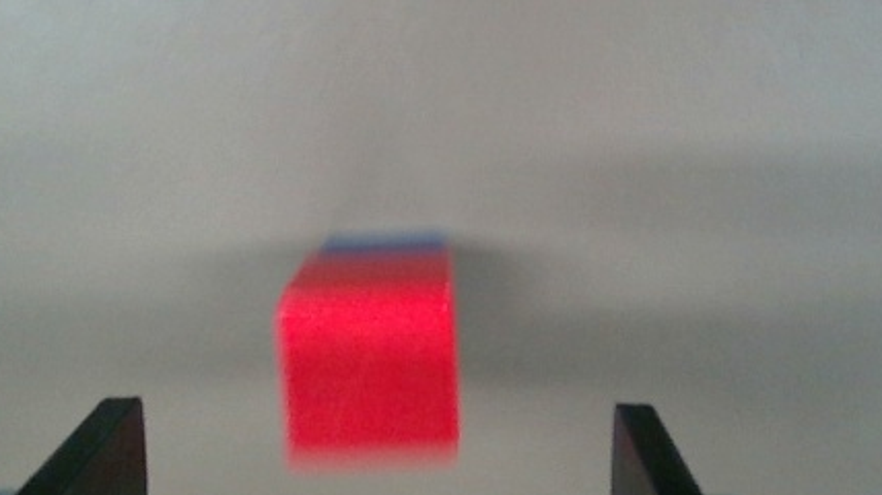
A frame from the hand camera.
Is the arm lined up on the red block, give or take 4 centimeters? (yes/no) Yes
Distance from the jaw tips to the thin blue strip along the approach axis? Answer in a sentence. Counting only the direction the gripper points, the thin blue strip is ahead of the jaw tips by 15.6 centimeters.
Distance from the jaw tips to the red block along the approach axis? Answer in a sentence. The forward offset of the red block from the gripper's fingertips along the tool axis is 6.3 centimeters.
